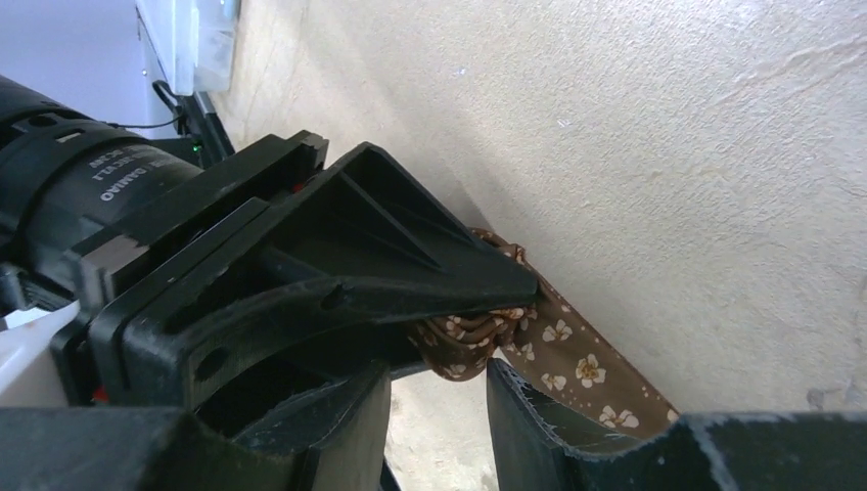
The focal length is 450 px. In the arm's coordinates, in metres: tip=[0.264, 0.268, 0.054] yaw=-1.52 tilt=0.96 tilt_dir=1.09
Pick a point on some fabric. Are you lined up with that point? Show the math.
Fabric: pixel (561, 355)
Where the gripper would land if lowered vertically: (528, 318)
Offset right in the image: about 0.021 m
Offset up in the image: about -0.005 m
Image right, in the arm's axes = (cos(yaw), sin(yaw)) = (cos(-1.52), sin(-1.52)) = (0.051, -0.999)
Image up, in the arm's axes = (-sin(yaw), cos(yaw)) = (0.999, 0.051)
Move = offset right * image right + offset up * image up = 0.021 * (0.051, -0.999) + (-0.005) * (0.999, 0.051) = (-0.004, -0.021) m
Goal = tip + move = (0.264, 0.268) + (-0.004, -0.021) = (0.260, 0.247) m
Distance to move = sqrt((-0.004)^2 + (-0.021)^2) = 0.021 m
Lined up (within 0.02 m)? 0.021 >= 0.02, so no
